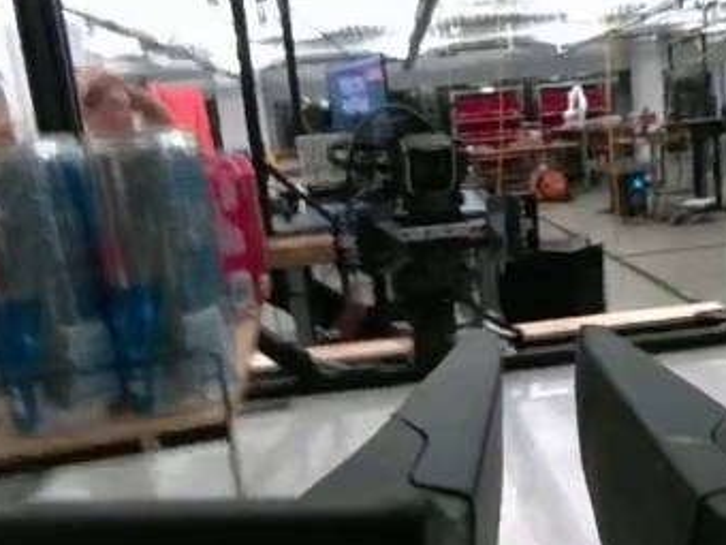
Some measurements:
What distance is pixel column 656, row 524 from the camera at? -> 0.072 m.
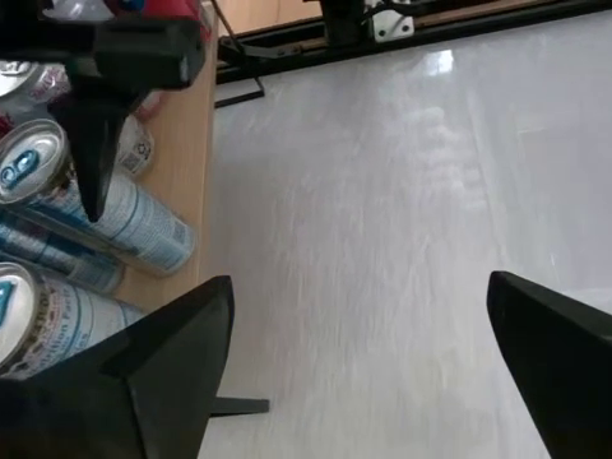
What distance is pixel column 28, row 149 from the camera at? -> 0.224 m.
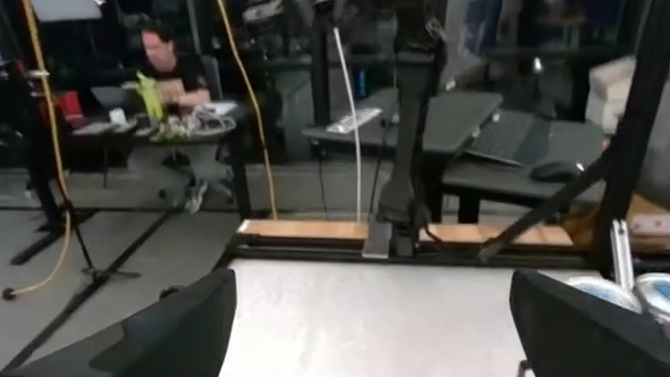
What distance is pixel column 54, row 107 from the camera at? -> 2.373 m.
